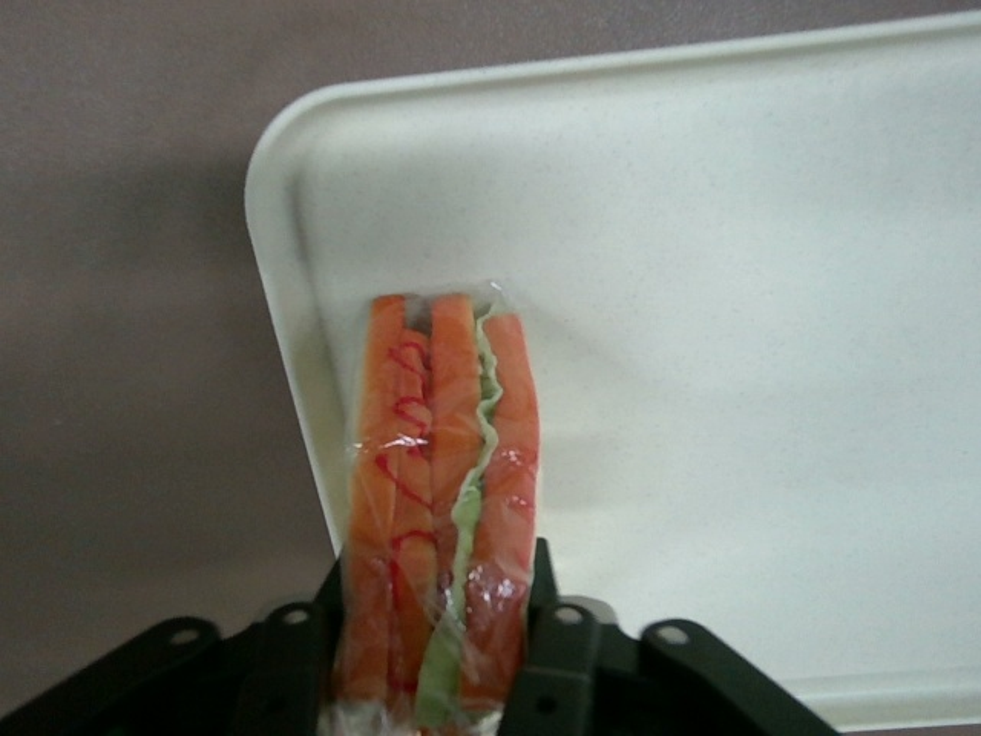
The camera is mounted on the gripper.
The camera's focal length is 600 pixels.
Operator: Under 60 mm from my fingertips to the cream tray @ (690, 276)?
Robot: No.
Operator: vertical offset, wrist-cam image, gripper line to the sandwich @ (445, 492)
Measure in mm. Positive means up.
Robot: 28
Operator: Tell me how far into the scene the sandwich @ (445, 492) sits, measured from the camera. Measure in mm.
Robot: 140
